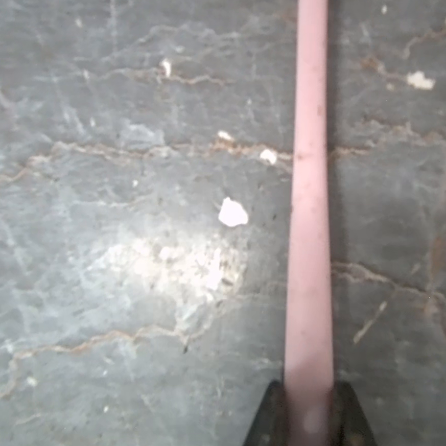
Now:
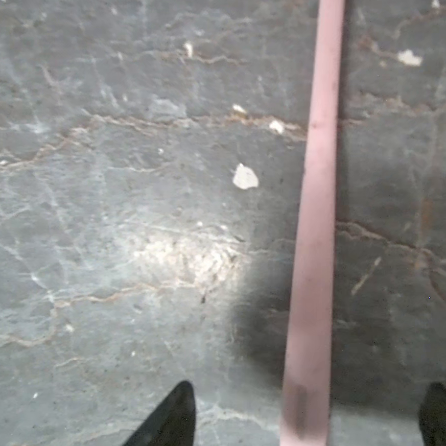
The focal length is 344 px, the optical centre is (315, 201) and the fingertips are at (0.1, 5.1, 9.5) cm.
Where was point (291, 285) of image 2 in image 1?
[284, 335]
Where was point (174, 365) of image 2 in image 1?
[153, 421]
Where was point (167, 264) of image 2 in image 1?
[143, 310]
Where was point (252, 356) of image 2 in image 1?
[241, 410]
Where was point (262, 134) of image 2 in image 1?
[252, 165]
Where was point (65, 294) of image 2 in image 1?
[25, 344]
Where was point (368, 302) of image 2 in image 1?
[372, 351]
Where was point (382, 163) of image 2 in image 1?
[388, 198]
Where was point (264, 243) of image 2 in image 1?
[255, 286]
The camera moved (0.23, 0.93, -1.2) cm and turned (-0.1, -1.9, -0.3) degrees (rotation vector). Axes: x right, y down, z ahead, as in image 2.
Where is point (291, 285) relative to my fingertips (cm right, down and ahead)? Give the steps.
Same point in image 1: (284, 335)
Lens distortion: small
With the camera's turn undone = (284, 335) rotated by (0.1, 1.9, 0.3) degrees = (295, 334)
Disparity in y = 334 - 285 = 49 px
Pixels from centre = 334 - 201 = 133 px
Depth = (focal length * move down - pixels from centre * move ahead) / disparity = (344 * 0.93 - 133 * (-1.2)) / 49 = (319.92 - (-159.6)) / 49 = 479.52 / 49 = 9.8 cm
Right of the camera ≈ -0.7 cm
Down from the camera ≈ 2.2 cm
From the fingertips = (right, down, depth) - fingertips = (-0.7, 2.2, 9.8) - (0.1, 5.1, 9.5) = (-0.8, -2.9, 0.3) cm
Would closing now pinch that exact spot? no
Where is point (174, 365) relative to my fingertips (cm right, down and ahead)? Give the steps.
Same point in image 1: (153, 421)
Lens distortion: small
With the camera's turn undone = (153, 421) rotated by (0.1, 1.9, 0.3) degrees = (166, 416)
Disparity in y = 416 - 365 = 51 px
Pixels from centre = 416 - 201 = 215 px
Depth = (focal length * move down - pixels from centre * move ahead) / disparity = (344 * 0.93 - 215 * (-1.2)) / 51 = (319.92 - (-258)) / 51 = 577.92 / 51 = 11.3 cm
Right of the camera ≈ -4.6 cm
Down from the camera ≈ 5.0 cm
From the fingertips = (right, down, depth) - fingertips = (-4.6, 5.0, 11.3) - (0.1, 5.1, 9.5) = (-4.7, -0.1, 1.8) cm
Would closing now pinch that exact spot? no
